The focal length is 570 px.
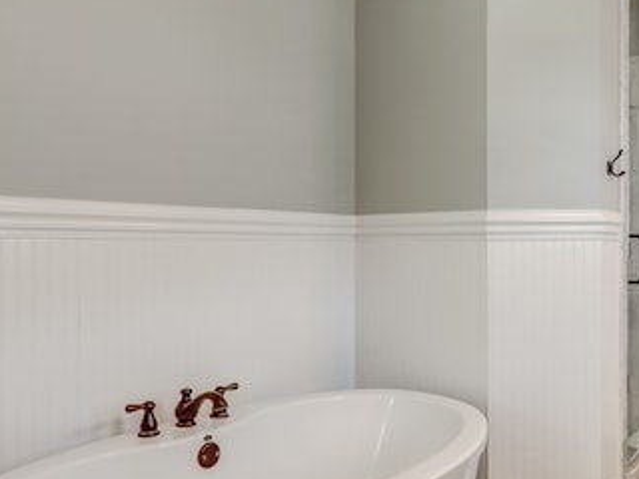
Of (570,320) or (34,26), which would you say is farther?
(570,320)

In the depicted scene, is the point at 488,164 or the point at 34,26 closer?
the point at 34,26

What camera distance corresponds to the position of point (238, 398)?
218cm

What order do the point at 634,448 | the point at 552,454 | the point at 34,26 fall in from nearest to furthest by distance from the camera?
the point at 34,26
the point at 552,454
the point at 634,448

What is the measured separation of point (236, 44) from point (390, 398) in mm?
1405

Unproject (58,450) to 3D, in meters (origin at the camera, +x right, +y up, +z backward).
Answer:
(-0.72, -0.60, -1.73)

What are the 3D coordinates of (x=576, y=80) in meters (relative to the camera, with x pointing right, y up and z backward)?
(0.97, 0.60, -2.04)

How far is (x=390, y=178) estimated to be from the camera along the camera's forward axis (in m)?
2.41

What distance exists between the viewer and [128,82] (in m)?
1.87

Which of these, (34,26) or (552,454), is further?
(552,454)

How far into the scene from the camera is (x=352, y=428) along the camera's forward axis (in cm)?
207

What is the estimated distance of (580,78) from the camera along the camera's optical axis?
80.2 inches

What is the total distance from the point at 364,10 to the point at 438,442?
1.82m

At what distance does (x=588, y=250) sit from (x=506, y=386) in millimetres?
592

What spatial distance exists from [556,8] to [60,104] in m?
1.71

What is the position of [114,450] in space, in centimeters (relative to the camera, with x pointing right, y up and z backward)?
(-53, -57, -162)

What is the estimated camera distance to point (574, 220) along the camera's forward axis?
2012mm

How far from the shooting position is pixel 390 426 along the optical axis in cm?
204

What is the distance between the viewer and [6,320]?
5.38 feet

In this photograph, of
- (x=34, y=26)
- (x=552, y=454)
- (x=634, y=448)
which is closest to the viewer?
(x=34, y=26)

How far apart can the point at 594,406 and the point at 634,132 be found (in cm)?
140

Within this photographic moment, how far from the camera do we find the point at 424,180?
2281 mm

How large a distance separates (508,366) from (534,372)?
100 mm
